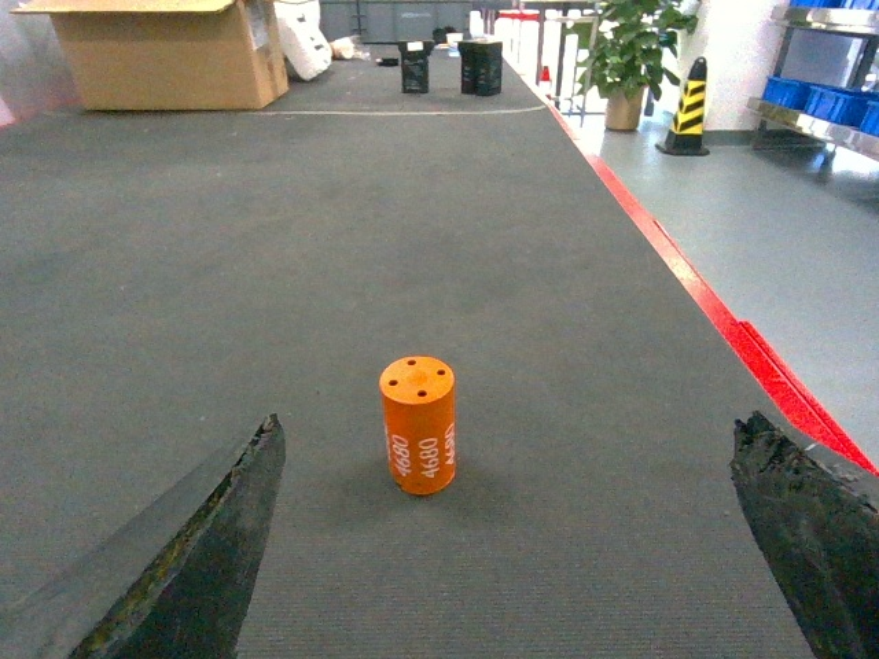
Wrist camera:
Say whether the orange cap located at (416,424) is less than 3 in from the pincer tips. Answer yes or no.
no
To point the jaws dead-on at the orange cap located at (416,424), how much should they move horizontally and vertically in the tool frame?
left: 1.1 in, down: 5.0 in
